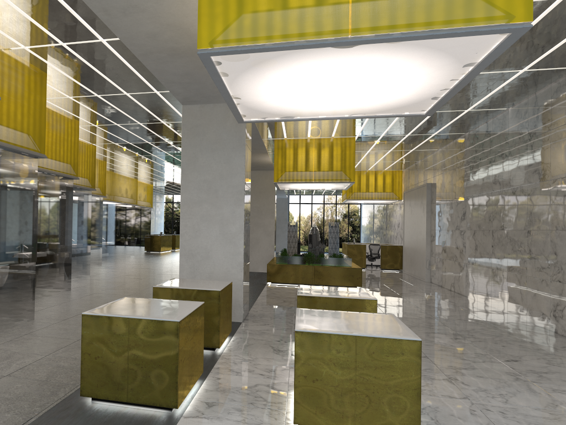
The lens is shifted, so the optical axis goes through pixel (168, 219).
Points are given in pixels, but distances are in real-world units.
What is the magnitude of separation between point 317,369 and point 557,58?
9203 millimetres

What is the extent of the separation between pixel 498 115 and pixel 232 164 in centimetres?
912

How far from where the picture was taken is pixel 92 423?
17.7 ft

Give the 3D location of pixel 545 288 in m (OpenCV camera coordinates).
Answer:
(9.18, 1.66, 11.50)

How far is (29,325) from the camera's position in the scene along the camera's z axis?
10.5 m

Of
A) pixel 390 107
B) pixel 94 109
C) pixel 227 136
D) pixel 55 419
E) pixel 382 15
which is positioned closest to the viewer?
pixel 382 15

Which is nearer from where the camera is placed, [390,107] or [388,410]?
[388,410]

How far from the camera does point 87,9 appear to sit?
795 cm

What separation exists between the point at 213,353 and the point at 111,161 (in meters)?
19.4

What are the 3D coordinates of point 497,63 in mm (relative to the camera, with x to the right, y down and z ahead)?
(7001, -3319, 10027)

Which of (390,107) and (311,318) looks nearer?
(311,318)

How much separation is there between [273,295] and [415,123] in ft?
24.3

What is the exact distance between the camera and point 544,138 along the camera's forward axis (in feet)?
38.1

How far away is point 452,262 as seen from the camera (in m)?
18.6

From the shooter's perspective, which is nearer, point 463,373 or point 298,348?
point 298,348

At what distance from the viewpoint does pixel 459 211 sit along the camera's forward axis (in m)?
17.9

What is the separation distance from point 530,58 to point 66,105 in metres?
11.6

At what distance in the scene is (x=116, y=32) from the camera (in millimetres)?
7568

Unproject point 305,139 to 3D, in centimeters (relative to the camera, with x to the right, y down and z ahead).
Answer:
(545, -317, 1873)

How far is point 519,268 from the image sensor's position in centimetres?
1285

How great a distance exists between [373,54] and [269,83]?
4.54ft

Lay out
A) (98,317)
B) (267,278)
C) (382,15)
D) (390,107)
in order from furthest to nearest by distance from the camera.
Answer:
1. (267,278)
2. (390,107)
3. (98,317)
4. (382,15)

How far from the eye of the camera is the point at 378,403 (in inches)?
198
